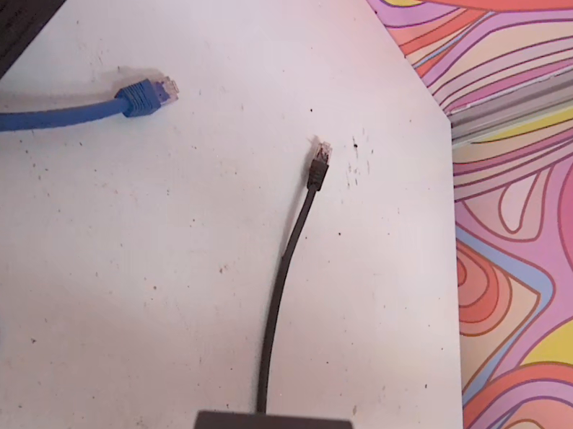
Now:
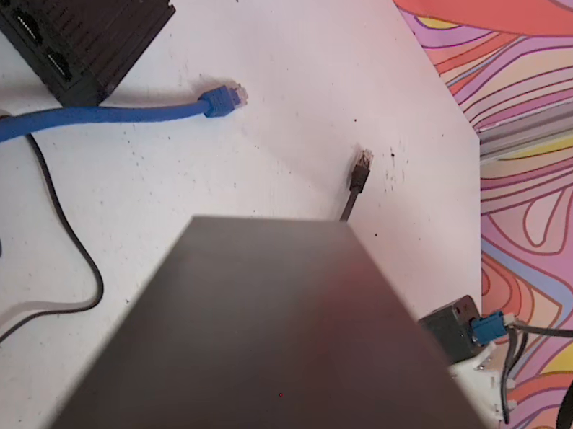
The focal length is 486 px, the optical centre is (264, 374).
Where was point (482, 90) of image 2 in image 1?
[451, 70]
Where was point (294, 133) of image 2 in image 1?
[239, 128]
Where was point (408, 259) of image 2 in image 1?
[377, 257]
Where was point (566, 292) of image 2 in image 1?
[544, 279]
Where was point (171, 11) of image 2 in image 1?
out of view
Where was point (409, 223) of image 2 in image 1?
[376, 217]
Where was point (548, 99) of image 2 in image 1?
[520, 77]
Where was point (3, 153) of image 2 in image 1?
out of view
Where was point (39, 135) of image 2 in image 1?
out of view
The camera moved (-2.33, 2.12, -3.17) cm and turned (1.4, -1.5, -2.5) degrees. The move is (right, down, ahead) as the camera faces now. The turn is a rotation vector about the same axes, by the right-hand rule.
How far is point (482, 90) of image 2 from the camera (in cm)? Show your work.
In image 1: (451, 70)
Lens distortion: small, but non-square pixels can throw off triangulation
Estimated depth ≈ 68.2 cm
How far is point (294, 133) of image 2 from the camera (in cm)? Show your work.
In image 1: (239, 128)
Lens distortion: small, but non-square pixels can throw off triangulation
Estimated depth ≈ 35.1 cm
